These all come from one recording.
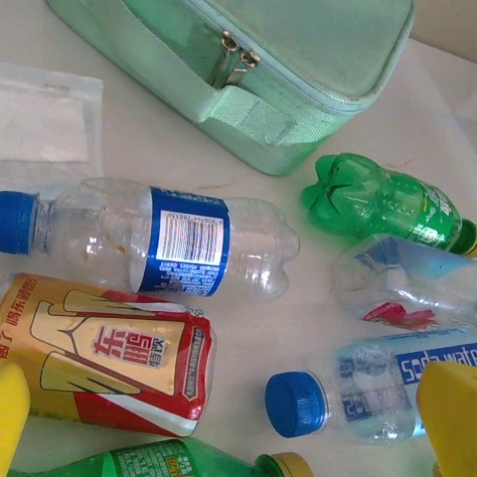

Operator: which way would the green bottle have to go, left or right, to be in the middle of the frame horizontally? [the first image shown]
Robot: Left.
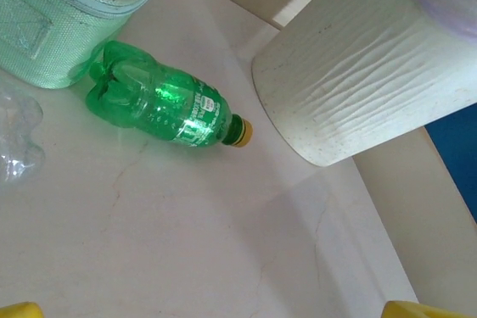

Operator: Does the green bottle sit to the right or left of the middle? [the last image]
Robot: Left.
